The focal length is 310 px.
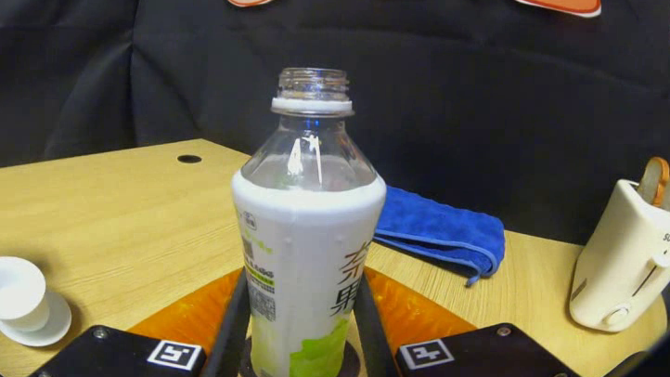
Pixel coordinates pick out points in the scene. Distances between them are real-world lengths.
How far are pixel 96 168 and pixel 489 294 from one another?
2.108ft

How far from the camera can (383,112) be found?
1.453ft

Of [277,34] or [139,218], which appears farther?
[277,34]

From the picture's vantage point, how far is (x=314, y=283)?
103 millimetres

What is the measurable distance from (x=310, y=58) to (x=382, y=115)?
0.171m

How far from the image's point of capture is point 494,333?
79 mm

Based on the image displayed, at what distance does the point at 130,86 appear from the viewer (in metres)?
0.628

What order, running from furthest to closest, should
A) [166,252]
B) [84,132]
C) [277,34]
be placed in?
[84,132] > [277,34] > [166,252]

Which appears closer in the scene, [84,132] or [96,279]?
[96,279]

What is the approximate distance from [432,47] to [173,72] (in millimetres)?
569

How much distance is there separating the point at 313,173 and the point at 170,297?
21.9cm

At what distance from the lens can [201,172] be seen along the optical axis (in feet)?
1.585

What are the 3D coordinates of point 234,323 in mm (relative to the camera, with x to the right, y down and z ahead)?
(-36, 62, 100)

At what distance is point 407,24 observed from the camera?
355 millimetres

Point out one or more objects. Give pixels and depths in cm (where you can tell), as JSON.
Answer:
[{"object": "folded blue towel", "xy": [440, 230], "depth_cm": 37.1}, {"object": "open white teacup", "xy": [6, 287]}, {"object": "uncapped water bottle", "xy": [305, 221]}, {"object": "wooden table", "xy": [122, 221], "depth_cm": 30.2}, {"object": "white toaster", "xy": [631, 256]}]

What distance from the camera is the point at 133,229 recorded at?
29.4cm

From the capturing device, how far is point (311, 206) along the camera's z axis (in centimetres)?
8.8

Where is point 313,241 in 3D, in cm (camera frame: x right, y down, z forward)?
(-0.7, 1.9, 9.3)
